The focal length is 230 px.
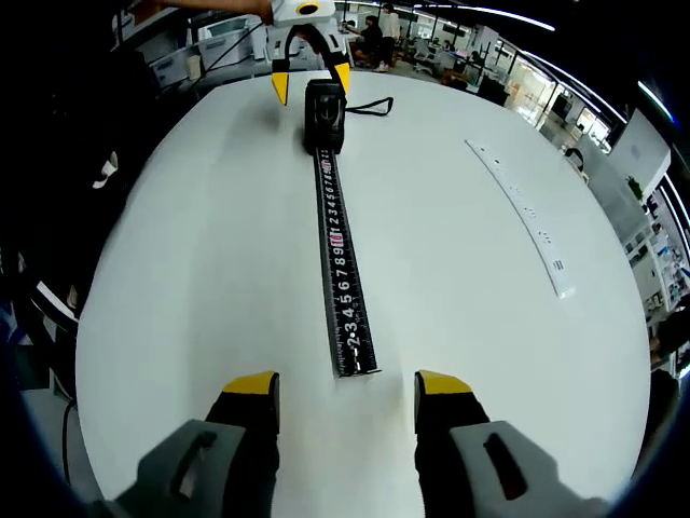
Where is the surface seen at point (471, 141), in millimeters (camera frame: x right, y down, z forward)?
(217, -221, 318)

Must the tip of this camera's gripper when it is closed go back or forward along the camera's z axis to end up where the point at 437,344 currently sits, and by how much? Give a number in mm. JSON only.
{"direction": "forward", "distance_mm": 27}

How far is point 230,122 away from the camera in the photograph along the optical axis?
29.5 centimetres

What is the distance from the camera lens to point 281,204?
0.204 m

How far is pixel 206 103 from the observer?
0.367 m

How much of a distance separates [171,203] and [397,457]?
1.062 ft

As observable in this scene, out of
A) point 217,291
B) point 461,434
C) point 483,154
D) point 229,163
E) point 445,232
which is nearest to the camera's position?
point 461,434

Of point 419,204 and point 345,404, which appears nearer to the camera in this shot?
point 345,404

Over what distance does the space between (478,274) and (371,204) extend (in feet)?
0.396

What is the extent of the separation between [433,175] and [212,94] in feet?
2.030

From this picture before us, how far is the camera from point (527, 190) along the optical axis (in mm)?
274

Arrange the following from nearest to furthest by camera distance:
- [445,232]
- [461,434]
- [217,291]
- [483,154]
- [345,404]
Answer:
[461,434]
[345,404]
[217,291]
[445,232]
[483,154]

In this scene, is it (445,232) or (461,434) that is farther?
(445,232)

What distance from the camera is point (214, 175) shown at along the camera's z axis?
0.223m

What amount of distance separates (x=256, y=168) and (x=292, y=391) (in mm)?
228

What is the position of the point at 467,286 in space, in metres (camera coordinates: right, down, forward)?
(0.102, 0.017, 0.178)

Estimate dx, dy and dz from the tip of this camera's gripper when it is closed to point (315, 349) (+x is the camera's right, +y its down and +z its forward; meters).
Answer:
(-0.027, -0.006, 0.020)

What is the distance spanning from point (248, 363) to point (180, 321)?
69 millimetres

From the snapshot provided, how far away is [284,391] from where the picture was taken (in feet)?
0.423

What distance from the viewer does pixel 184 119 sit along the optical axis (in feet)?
1.067

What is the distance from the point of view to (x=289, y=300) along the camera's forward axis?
0.160m

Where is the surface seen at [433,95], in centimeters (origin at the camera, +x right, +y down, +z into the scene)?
(22.4, -45.2, 44.6)

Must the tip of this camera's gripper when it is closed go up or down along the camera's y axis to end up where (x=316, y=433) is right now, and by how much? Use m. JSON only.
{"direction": "down", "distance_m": 0.045}

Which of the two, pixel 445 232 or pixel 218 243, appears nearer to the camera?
pixel 218 243

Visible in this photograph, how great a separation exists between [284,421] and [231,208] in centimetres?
19.1

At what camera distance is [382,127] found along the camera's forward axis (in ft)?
0.976

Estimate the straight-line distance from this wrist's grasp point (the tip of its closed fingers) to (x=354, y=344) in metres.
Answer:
0.017
